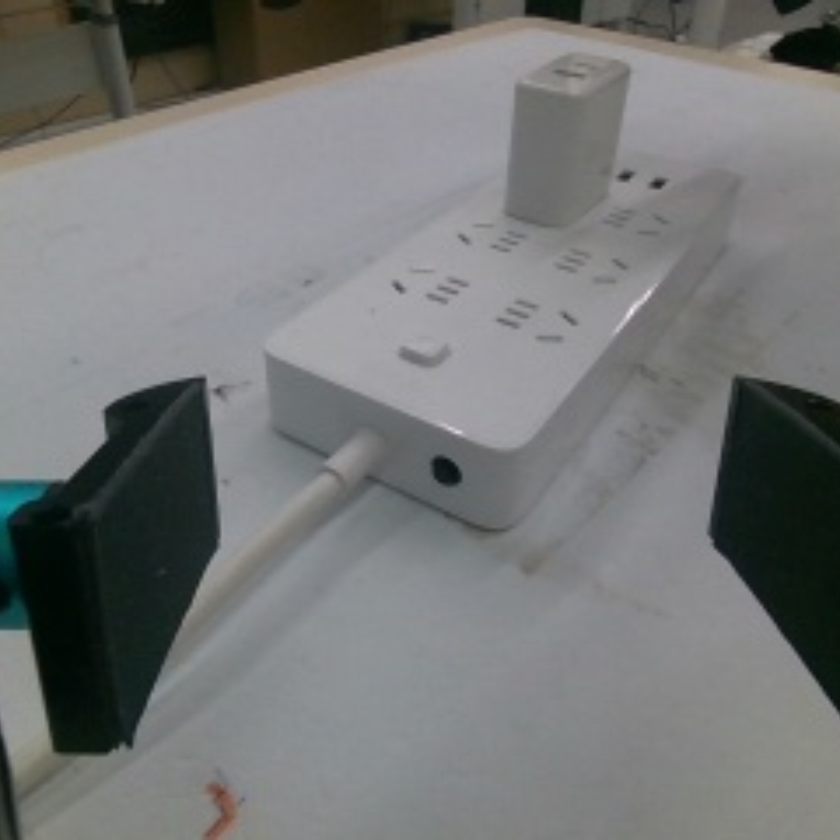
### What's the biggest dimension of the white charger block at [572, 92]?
Around 2.4 inches, longest side.

